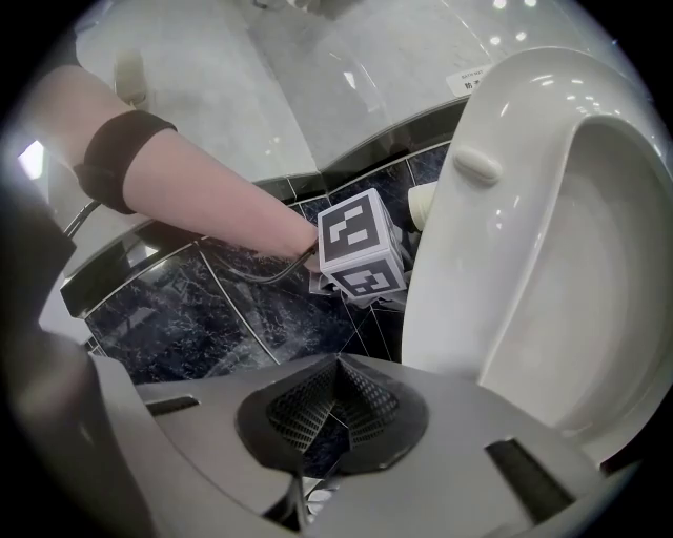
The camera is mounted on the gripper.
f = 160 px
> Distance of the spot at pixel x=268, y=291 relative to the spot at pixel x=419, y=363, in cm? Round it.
27 centimetres.
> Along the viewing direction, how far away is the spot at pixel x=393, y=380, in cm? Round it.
7 centimetres.
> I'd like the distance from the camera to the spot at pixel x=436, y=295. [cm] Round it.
11 centimetres.
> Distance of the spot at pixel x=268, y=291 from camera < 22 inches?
Yes.
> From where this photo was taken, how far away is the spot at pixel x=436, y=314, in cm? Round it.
11 centimetres.
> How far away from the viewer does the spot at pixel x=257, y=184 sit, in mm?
275 millimetres.
